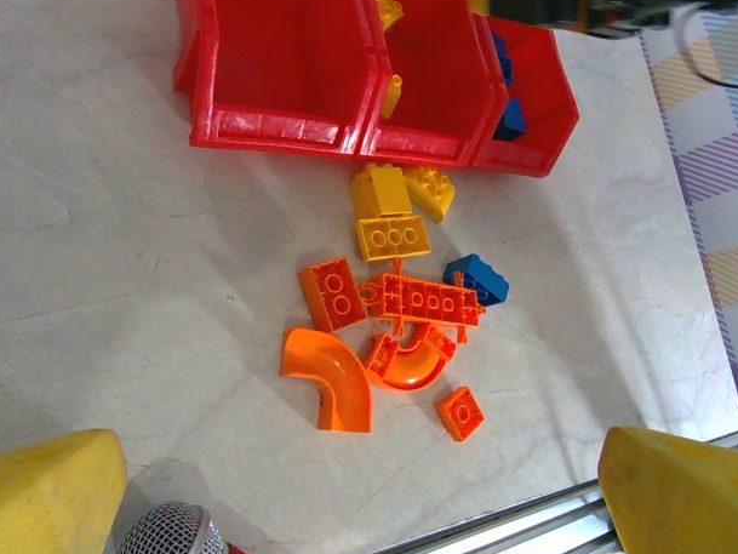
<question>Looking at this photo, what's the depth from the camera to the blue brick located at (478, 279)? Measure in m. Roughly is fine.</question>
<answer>approximately 0.40 m</answer>
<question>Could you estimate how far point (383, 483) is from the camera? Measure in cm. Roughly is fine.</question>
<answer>approximately 34 cm</answer>
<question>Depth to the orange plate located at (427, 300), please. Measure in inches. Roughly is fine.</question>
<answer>approximately 15 in</answer>
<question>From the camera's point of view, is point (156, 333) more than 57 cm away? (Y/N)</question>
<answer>N</answer>
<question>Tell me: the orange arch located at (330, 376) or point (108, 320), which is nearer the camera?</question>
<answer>point (108, 320)</answer>
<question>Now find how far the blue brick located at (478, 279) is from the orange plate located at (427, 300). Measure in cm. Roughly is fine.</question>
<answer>approximately 6 cm</answer>
